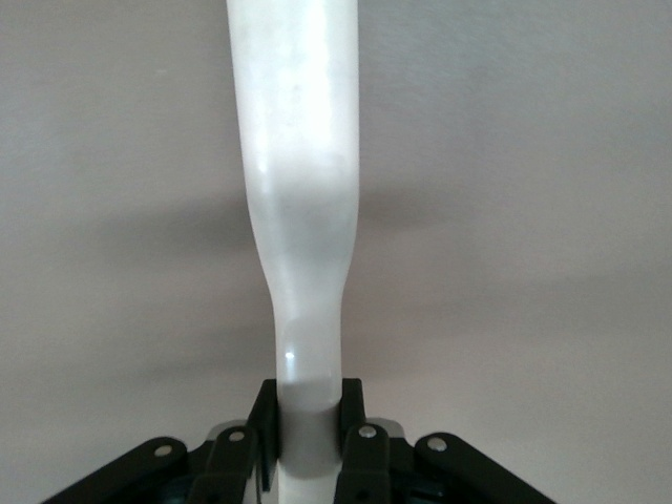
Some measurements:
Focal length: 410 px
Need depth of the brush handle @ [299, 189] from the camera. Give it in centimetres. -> Its depth is about 13.9 centimetres.
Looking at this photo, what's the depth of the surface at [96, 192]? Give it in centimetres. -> Roughly 21.5 centimetres from the viewpoint.
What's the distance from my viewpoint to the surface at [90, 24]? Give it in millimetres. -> Roughly 190 millimetres.
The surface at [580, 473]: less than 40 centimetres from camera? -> Yes.
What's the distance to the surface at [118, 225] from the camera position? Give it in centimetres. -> Its depth is about 22.0 centimetres.
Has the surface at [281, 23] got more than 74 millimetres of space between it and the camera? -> Yes.
